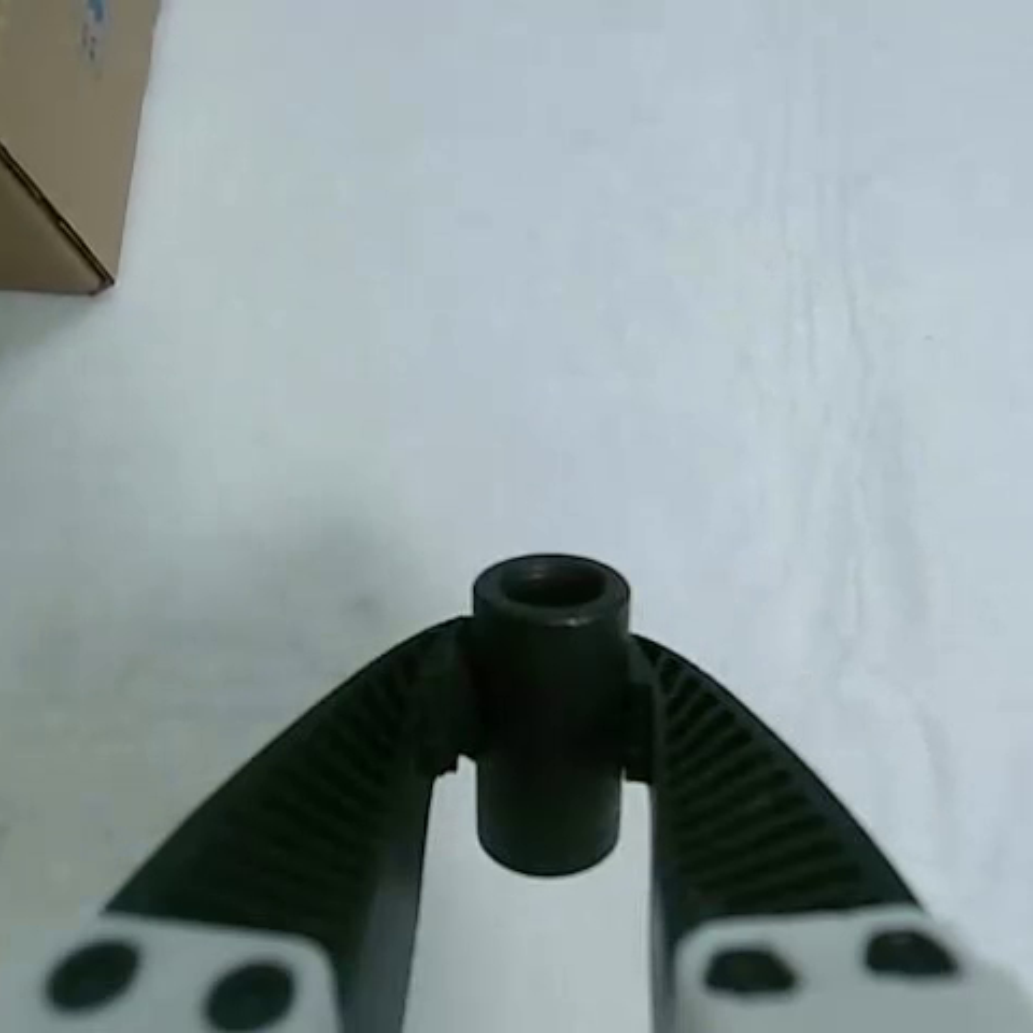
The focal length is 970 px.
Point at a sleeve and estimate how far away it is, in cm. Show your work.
Pixel: (552, 743)
Endpoints: (552, 556), (566, 874)
Span in pixels = sqrt((566 - 552)^2 + (874 - 556)^2) = 318 px
Physical span ≈ 4.3 cm
Depth = focal length * physical span / span in pixels = 970 * 4.3 / 318 = 13.1 cm
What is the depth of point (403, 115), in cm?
21.7
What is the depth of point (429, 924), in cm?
16.8
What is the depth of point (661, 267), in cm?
20.6
